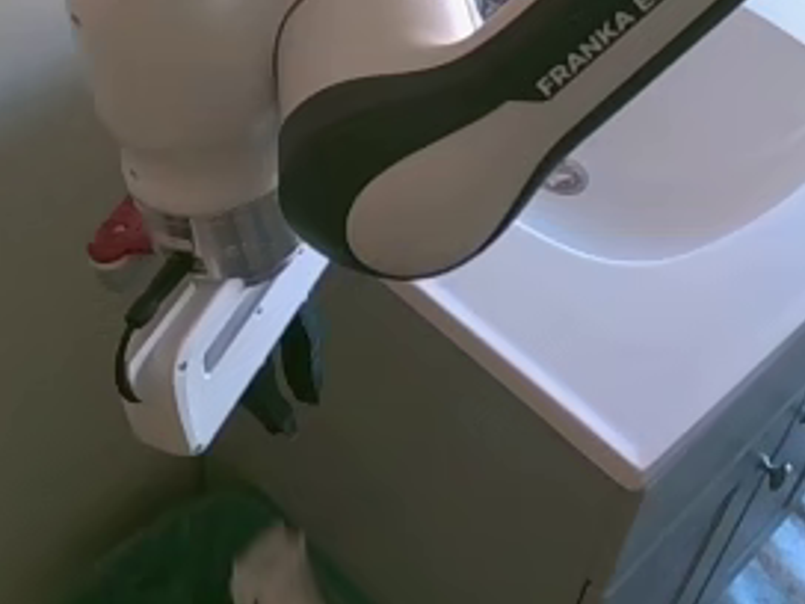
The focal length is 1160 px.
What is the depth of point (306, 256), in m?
0.647
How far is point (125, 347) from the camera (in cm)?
53.4
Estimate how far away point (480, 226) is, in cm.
45.9
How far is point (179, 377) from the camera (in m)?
0.553
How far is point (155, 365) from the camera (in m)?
0.545
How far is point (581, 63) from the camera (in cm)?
43.2
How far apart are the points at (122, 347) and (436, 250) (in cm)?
17.2
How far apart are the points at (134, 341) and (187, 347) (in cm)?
2.6
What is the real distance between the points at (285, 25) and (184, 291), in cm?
14.7
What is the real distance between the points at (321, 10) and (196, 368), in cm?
19.3
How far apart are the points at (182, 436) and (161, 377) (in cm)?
4.1
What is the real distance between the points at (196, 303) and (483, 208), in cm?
18.2
